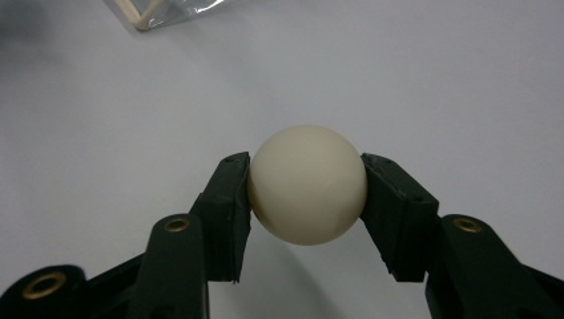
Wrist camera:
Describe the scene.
Two black jaws with brass-coloured rings at their joints grip a smooth, off-white ball in the middle of the view. Behind it is a plain, pale grey surface with soft shadows. At the top edge, part of a clear, shiny item with a tan edge can be seen.

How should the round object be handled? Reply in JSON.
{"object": "cream ball", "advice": "Keep even pressure from both jaws and lower it gently before releasing, since it could roll away."}

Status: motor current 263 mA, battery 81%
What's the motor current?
263 mA

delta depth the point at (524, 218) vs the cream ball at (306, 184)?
around 8.4 cm

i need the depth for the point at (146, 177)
around 16.1 cm

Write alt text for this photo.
A cream-coloured ball held between two black gripper jaws above a pale surface.

